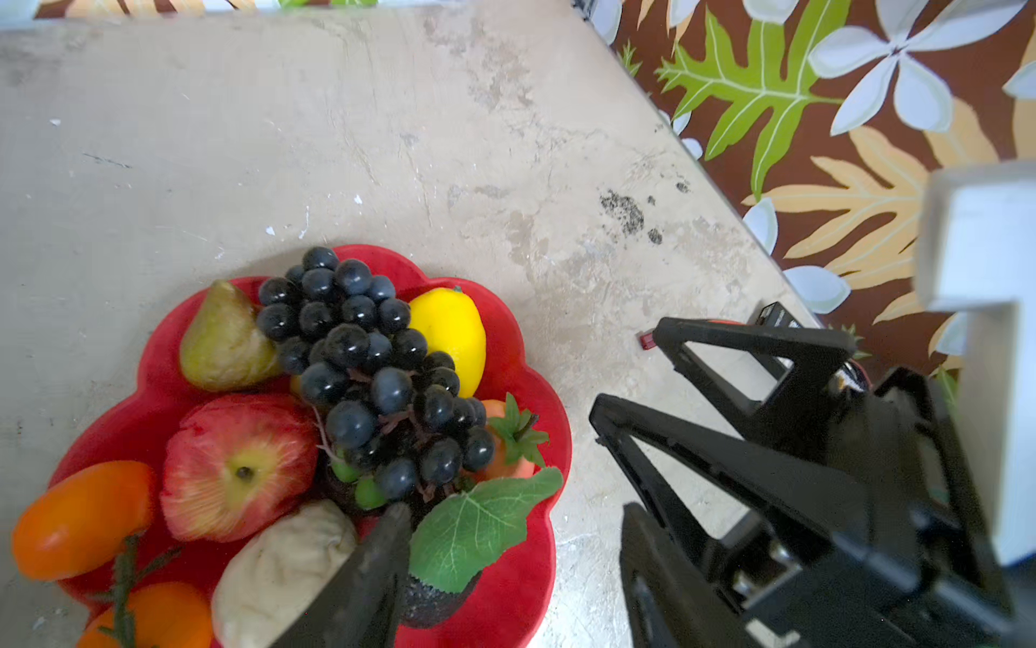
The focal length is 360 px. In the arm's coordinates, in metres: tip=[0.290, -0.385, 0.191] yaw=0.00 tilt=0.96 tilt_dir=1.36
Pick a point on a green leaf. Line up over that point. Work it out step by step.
Green leaf: at (472, 525)
Where the gripper would land: (470, 525)
Error right in the picture ≈ 0.001 m
Error up in the picture ≈ 0.000 m
Picture right, in the arm's axes = (cos(yaw), sin(yaw)) = (cos(0.00), sin(0.00)) = (1.000, 0.000)
Picture up, in the arm's axes = (-sin(yaw), cos(yaw)) = (0.000, 1.000)
Move = error right × picture right + error up × picture up = 0.001 × (1.000, 0.000) + 0.000 × (0.000, 1.000) = (0.001, 0.000) m
Target = tip + move = (0.290, -0.385) + (0.001, 0.000) = (0.291, -0.385) m
Length of the move = √(0.001² + 0.000²) = 0.001 m
Lined up already (within 0.02 m)? 0.001 < 0.02, so yes
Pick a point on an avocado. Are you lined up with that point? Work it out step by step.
Avocado: at (429, 606)
Where the gripper would land: (470, 525)
Error right in the picture ≈ -0.009 m
Error up in the picture ≈ -0.031 m
Picture right, in the arm's axes = (cos(yaw), sin(yaw)) = (cos(0.00), sin(0.00)) = (1.000, 0.000)
Picture up, in the arm's axes = (-sin(yaw), cos(yaw)) = (0.000, 1.000)
Move = error right × picture right + error up × picture up = -0.009 × (1.000, 0.000) + (-0.031) × (0.000, 1.000) = (-0.009, -0.031) m
Target = tip + move = (0.290, -0.385) + (-0.009, -0.031) = (0.281, -0.416) m
Length of the move = √((-0.009)² + (-0.031)²) = 0.032 m
Lined up (within 0.02 m)? 0.032 ≥ 0.02, so no
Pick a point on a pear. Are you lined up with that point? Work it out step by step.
Pear: at (228, 356)
Where the gripper would land: (470, 525)
Error right in the picture ≈ -0.119 m
Error up in the picture ≈ 0.072 m
Picture right, in the arm's axes = (cos(yaw), sin(yaw)) = (cos(0.00), sin(0.00)) = (1.000, 0.000)
Picture up, in the arm's axes = (-sin(yaw), cos(yaw)) = (0.000, 1.000)
Move = error right × picture right + error up × picture up = -0.119 × (1.000, 0.000) + 0.072 × (0.000, 1.000) = (-0.119, 0.072) m
Target = tip + move = (0.290, -0.385) + (-0.119, 0.072) = (0.171, -0.313) m
Length of the move = √((-0.119)² + 0.072²) = 0.139 m
Lined up (within 0.02 m)? 0.139 ≥ 0.02, so no
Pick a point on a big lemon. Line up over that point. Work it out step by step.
Big lemon: at (444, 314)
Where the gripper would land: (470, 525)
Error right in the picture ≈ -0.013 m
Error up in the picture ≈ 0.107 m
Picture right, in the arm's axes = (cos(yaw), sin(yaw)) = (cos(0.00), sin(0.00)) = (1.000, 0.000)
Picture up, in the arm's axes = (-sin(yaw), cos(yaw)) = (0.000, 1.000)
Move = error right × picture right + error up × picture up = -0.013 × (1.000, 0.000) + 0.107 × (0.000, 1.000) = (-0.013, 0.107) m
Target = tip + move = (0.290, -0.385) + (-0.013, 0.107) = (0.277, -0.278) m
Length of the move = √((-0.013)² + 0.107²) = 0.108 m
Lined up already (within 0.02 m)? 0.108 ≥ 0.02, so no
